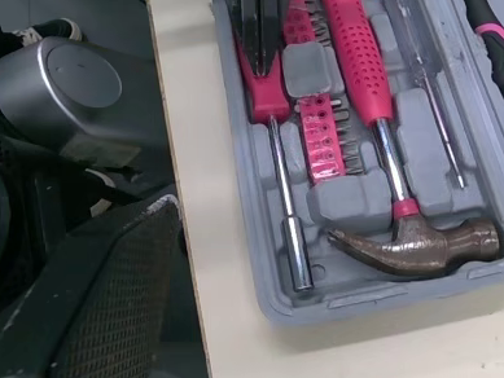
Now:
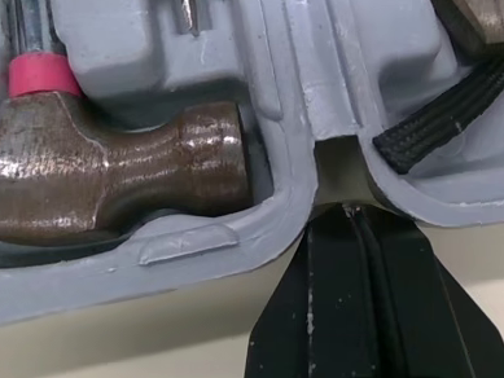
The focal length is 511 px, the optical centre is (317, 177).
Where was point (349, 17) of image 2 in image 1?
out of view
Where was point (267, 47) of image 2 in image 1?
[501, 196]
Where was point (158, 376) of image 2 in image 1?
[455, 331]
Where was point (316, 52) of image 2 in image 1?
out of view
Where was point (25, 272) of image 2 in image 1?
[425, 282]
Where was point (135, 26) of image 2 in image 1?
[444, 187]
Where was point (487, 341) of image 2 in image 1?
on the gripper
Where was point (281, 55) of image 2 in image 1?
out of view
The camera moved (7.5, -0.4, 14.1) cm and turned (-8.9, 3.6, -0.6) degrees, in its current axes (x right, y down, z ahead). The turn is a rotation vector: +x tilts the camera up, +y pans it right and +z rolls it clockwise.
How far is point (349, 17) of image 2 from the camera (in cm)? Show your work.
Same point in image 1: out of view, so can't triangulate
Estimated depth ≈ 8.8 cm
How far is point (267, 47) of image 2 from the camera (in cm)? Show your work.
Same point in image 1: (501, 196)
Lens distortion: small
Without the rotation = (501, 196) rotated by (8.9, -3.6, 0.6) degrees = (467, 118)
Parallax in x = 467 - 267 = 200 px
Pixels from centre = 467 - 317 = 150 px
Depth = (focal length · move right - pixels from centre · move ahead) / parallax = (511 · 7.5 - 150 · 14.1) / 200 = (3832.5 - 2115) / 200 = 1717.5 / 200 = 8.6 cm
